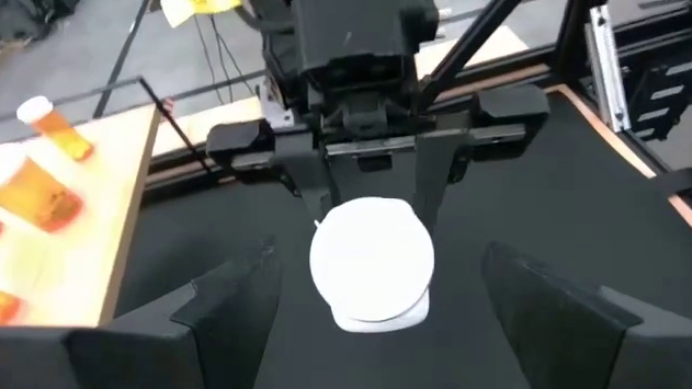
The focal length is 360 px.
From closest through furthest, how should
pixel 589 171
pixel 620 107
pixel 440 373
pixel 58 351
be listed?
pixel 58 351
pixel 440 373
pixel 589 171
pixel 620 107

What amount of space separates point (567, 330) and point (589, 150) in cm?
43.6

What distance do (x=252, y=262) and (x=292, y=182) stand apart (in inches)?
4.49

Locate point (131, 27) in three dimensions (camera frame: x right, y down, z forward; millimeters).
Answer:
(-1911, -1481, 3157)

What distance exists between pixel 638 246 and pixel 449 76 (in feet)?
0.951

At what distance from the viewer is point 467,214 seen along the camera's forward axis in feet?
1.317

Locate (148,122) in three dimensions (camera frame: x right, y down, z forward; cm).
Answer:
(-21.2, -7.8, 38.1)

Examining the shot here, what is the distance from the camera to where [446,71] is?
47.0cm

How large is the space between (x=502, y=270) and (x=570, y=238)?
32.8 centimetres

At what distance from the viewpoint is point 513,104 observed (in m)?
0.173

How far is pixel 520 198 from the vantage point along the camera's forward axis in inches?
15.72

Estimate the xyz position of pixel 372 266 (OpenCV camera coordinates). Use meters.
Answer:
(0.008, 0.022, 0.109)

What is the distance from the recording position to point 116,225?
297 mm

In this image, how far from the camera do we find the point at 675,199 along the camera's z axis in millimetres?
361

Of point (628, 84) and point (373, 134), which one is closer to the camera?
point (373, 134)

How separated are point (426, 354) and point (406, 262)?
254mm

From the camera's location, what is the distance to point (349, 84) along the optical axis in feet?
0.572

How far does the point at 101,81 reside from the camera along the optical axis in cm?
264.8

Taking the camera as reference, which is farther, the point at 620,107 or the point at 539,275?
the point at 620,107

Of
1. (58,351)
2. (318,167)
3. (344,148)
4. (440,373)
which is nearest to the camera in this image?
(58,351)

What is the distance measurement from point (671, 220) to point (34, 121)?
2.012ft

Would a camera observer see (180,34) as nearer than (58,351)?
No

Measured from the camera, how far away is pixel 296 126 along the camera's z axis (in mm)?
196
